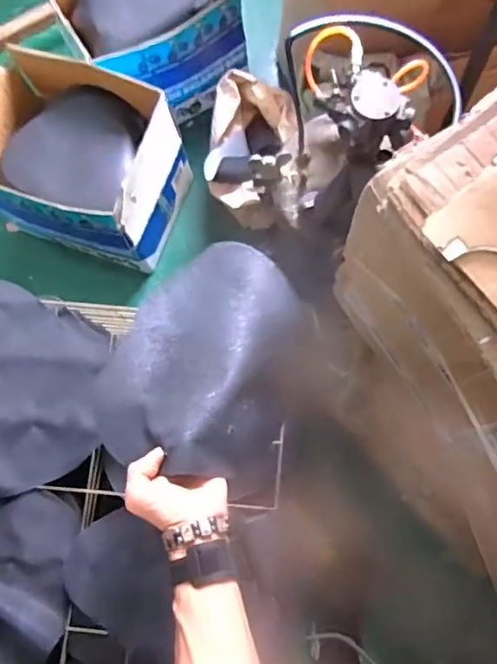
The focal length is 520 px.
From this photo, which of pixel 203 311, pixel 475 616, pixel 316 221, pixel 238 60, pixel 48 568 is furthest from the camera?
pixel 238 60

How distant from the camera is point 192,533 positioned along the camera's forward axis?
18.84 inches

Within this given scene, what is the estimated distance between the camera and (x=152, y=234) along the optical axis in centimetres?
142.0

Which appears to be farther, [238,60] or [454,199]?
[238,60]

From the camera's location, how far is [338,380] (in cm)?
134.7

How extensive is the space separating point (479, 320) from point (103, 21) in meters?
1.261

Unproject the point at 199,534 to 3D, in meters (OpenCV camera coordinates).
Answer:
(-0.045, 0.190, 0.479)

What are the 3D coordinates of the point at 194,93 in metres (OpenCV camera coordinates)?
(-0.158, -0.709, 1.588)

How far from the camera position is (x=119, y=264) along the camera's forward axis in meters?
1.569

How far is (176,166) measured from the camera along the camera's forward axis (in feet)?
4.789

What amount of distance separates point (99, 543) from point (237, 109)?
3.626ft

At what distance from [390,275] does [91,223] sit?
777 millimetres

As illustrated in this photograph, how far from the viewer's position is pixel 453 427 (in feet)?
2.706

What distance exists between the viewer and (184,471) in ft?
1.723

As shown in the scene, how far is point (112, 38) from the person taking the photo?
1.365m

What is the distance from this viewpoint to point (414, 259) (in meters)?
0.694

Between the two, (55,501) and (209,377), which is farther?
(55,501)

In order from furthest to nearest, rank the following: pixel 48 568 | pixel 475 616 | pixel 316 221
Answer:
pixel 475 616, pixel 316 221, pixel 48 568

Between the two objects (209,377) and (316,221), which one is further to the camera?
(316,221)

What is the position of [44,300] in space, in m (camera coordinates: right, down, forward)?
(-0.345, -0.052, 0.903)

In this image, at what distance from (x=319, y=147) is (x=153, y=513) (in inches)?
33.29

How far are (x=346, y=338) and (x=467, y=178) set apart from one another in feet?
2.373

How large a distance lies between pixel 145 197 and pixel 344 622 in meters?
1.178
